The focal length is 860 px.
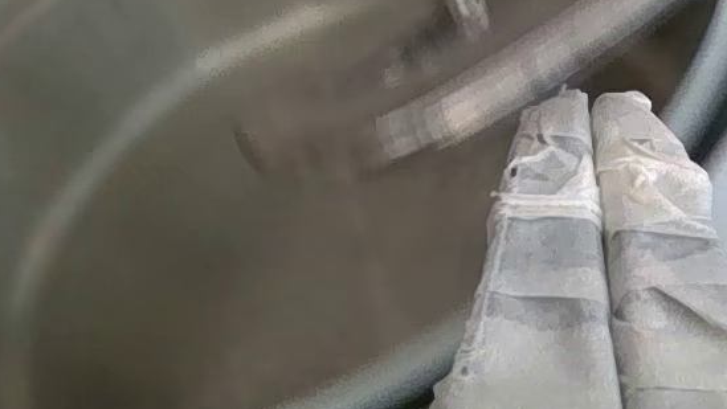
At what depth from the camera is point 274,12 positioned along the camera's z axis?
15.82 inches

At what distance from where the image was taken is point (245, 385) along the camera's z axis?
1.157 ft

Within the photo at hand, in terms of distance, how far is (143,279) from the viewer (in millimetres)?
379

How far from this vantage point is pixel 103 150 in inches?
15.40

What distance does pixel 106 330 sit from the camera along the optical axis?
1.203 feet

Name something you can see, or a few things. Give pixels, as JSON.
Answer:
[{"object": "steel bar handle", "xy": [595, 16]}]

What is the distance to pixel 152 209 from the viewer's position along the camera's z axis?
390mm
